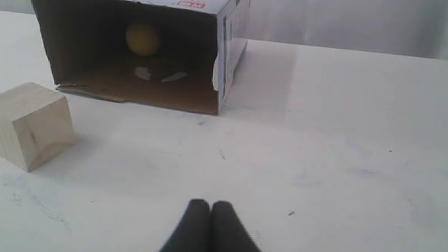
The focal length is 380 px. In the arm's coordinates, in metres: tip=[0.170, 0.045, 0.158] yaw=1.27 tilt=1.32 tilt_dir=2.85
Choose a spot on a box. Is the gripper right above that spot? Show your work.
Box: at (198, 7)
Spot straight below the gripper: below the picture
Offset right in the picture ≈ -0.013 m
Offset up in the picture ≈ 0.354 m
Picture right, in the arm's axes = (cos(yaw), sin(yaw)) = (cos(1.27), sin(1.27)) = (0.296, 0.955)
Picture up, in the arm's axes = (-sin(yaw), cos(yaw)) = (-0.955, 0.296)
Move = offset right · picture right + offset up · picture up = -0.013 · (0.296, 0.955) + 0.354 · (-0.955, 0.296) = (-0.342, 0.092) m
New position = tip + move = (0.170, 0.045) + (-0.342, 0.092) = (-0.172, 0.137) m
Distance to move = √((-0.342)² + 0.092²) = 0.354 m
Lined up (within 0.02 m)? 0.354 ≥ 0.02, so no
